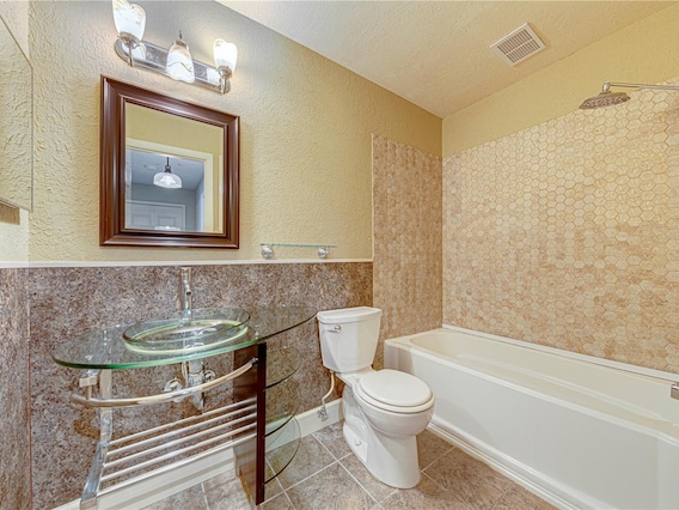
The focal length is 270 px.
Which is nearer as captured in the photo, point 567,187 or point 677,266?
point 677,266

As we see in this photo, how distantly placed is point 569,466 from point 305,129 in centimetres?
224

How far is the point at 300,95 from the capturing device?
1702 mm

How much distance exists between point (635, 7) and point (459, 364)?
220cm

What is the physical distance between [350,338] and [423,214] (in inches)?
51.7

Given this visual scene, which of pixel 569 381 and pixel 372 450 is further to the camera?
pixel 569 381

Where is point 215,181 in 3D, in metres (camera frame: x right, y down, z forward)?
(-0.65, -0.39, 1.40)

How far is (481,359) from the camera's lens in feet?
7.19

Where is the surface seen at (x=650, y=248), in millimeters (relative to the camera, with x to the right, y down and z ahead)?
(1745, -37, 1508)

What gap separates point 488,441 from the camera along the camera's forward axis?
1519mm

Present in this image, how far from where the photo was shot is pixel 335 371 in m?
1.68

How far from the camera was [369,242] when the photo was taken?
2.03 m

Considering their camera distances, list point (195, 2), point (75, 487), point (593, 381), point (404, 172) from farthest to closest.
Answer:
point (404, 172) → point (593, 381) → point (195, 2) → point (75, 487)

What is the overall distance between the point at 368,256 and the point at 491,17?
158cm

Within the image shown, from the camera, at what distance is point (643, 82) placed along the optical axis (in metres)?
1.55

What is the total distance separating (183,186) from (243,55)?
2.72 ft

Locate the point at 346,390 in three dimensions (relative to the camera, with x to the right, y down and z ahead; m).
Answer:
(0.04, 0.90, 1.76)

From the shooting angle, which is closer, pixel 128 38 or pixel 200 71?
pixel 128 38

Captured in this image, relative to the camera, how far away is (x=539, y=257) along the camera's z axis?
192 cm

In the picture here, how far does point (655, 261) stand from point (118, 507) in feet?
9.67

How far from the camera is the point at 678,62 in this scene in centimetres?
144

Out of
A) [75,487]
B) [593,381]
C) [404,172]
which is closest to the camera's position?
[75,487]

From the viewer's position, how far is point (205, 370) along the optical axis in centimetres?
131
